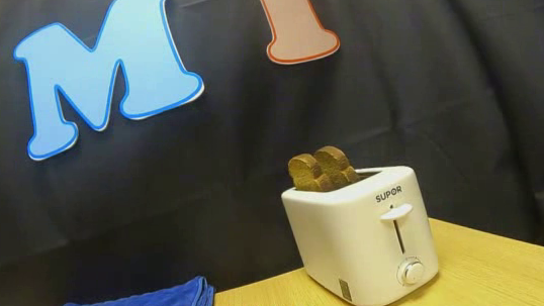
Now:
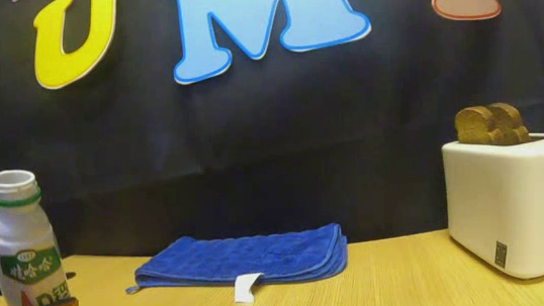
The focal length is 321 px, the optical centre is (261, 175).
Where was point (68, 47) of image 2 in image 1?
out of view
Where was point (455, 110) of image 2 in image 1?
[287, 159]
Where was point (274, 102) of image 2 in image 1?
[120, 170]
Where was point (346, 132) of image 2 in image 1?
[190, 191]
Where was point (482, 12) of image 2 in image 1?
[318, 51]
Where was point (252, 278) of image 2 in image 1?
out of view
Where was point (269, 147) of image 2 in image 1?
[122, 214]
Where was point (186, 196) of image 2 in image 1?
[59, 267]
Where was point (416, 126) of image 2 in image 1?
[258, 176]
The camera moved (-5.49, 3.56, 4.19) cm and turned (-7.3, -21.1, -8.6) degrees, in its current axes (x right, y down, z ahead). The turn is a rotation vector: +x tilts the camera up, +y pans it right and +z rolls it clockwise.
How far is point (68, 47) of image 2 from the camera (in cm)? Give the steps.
Same point in image 1: out of view, so can't triangulate
Estimated depth ~ 58.2 cm
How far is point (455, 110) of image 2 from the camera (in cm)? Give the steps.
Same point in image 1: (287, 159)
Lens distortion: too large to triangulate
Estimated depth ~ 46.0 cm
